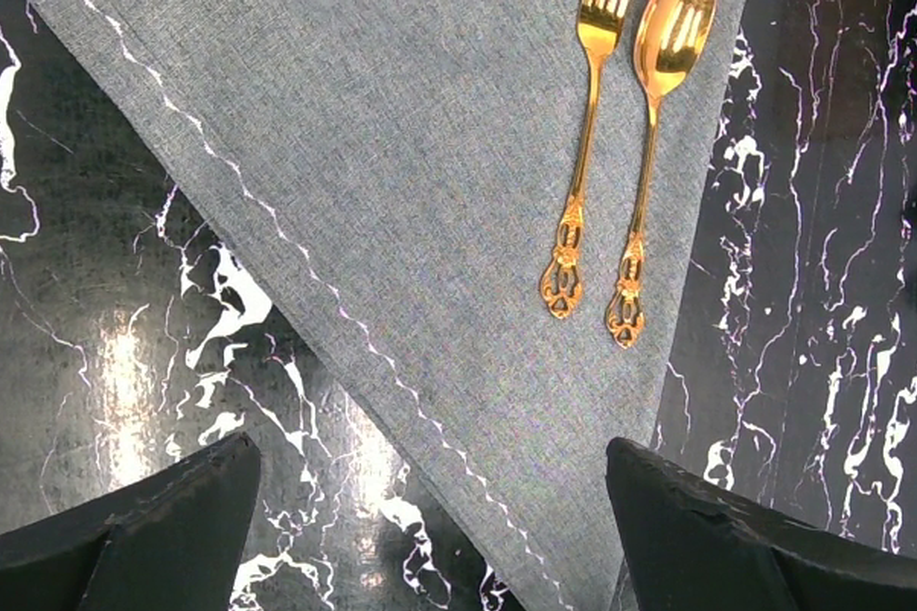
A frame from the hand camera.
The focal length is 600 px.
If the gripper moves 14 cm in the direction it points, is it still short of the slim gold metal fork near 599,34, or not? yes
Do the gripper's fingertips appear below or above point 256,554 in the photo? above
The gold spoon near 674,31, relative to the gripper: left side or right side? right
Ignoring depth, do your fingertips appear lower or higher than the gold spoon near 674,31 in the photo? lower
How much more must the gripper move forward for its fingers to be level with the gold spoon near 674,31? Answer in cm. 24.5 cm
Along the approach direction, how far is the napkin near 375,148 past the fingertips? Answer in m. 0.182 m
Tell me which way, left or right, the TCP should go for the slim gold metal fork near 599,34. right
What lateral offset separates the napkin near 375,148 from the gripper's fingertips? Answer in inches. 1.3 in left
